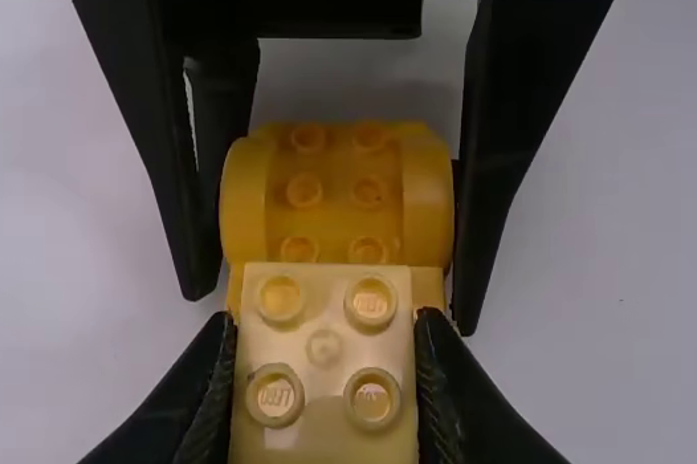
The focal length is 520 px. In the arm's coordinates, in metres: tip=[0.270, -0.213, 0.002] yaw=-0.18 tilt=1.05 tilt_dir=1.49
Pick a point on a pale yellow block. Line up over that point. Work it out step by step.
Pale yellow block: pixel (325, 365)
Spot straight below the gripper: (313, 344)
Gap right in the image ≈ 0.003 m
Gap up in the image ≈ -0.005 m
Image right, in the arm's axes = (cos(yaw), sin(yaw)) = (cos(-0.18), sin(-0.18)) = (0.984, -0.179)
Image up, in the arm's axes = (-sin(yaw), cos(yaw)) = (0.179, 0.984)
Move = gap right · image right + gap up · image up = 0.003 · (0.984, -0.179) + (-0.005) · (0.179, 0.984) = (0.002, -0.005) m
Target = tip + move = (0.270, -0.213) + (0.002, -0.005) = (0.272, -0.218) m
Distance to move = √(0.002² + (-0.005)²) = 0.005 m
Lined up already (within 0.02 m)? 0.005 < 0.02, so yes
